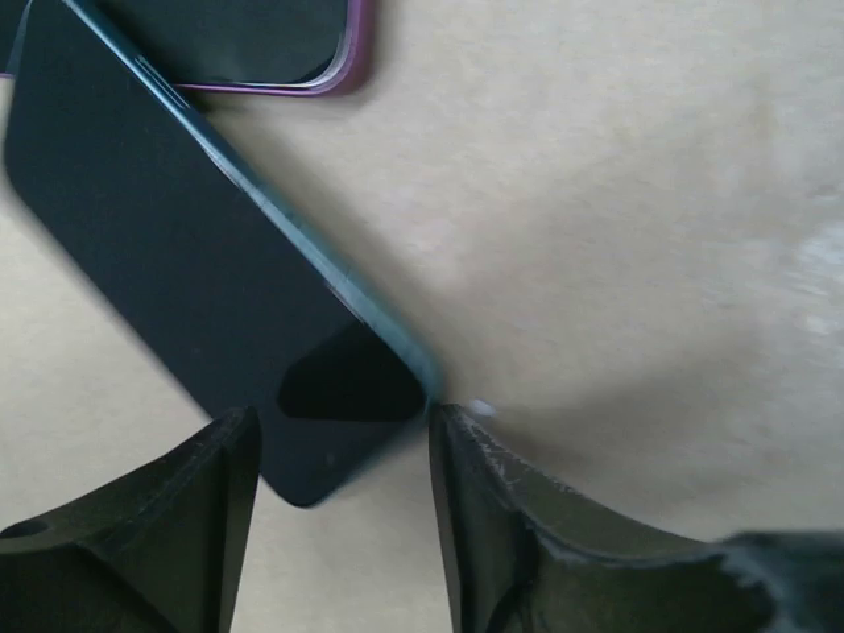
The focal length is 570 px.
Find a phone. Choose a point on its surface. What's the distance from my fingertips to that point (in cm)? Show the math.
Where the fingertips would meet: pixel (347, 418), depth ≈ 14.8 cm
Phone: pixel (255, 313), depth ≈ 15.1 cm
Forward = object depth - fingertip depth = 15.1 - 14.8 = 0.3 cm
Right of the fingertips ≈ -2.5 cm
Down from the fingertips ≈ -2.7 cm
Total distance = sqrt(forward^2 + right^2 + down^2) = sqrt(0.3^2 + (-2.5)^2 + (-2.7)^2) = 3.7 cm
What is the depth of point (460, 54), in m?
0.127
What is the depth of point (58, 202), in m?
0.167
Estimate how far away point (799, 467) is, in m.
0.123
